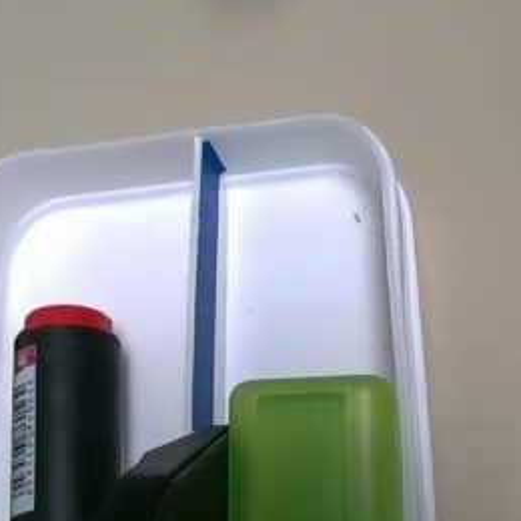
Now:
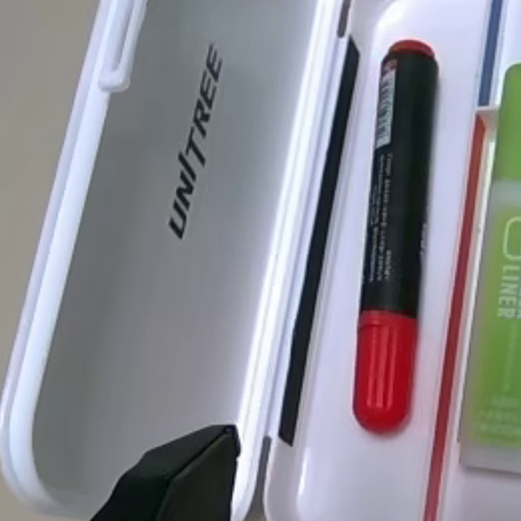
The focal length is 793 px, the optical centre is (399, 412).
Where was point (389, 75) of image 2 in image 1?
[27, 373]
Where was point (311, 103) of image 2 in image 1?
out of view
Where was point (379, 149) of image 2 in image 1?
[18, 520]
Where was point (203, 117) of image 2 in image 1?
out of view
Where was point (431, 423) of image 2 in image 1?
out of view
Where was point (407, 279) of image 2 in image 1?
out of view
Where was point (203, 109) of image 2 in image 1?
out of view
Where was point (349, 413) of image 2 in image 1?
out of view
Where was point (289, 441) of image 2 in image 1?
out of view
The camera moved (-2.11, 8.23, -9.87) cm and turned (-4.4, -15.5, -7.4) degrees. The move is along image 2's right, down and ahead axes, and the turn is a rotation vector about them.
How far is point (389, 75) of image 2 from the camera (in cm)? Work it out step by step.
Match in image 1: (27, 373)
Lens distortion: small
With the camera's turn undone = (27, 373) rotated by (4.4, 15.5, 7.4) degrees = (273, 286)
Shift in y = 286 - 75 = 211 px
Pixels from centre = 286 - 412 = -126 px
Depth = (focal length × move down - pixels from centre × move ahead) / shift = (793 × 8.23 - (-126) × (-9.87)) / 211 = (6526.39 - 1243.62) / 211 = 5282.77 / 211 = 25.0 cm
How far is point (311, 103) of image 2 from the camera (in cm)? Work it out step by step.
Match in image 1: out of view, so can't triangulate
Depth ≈ 25.1 cm
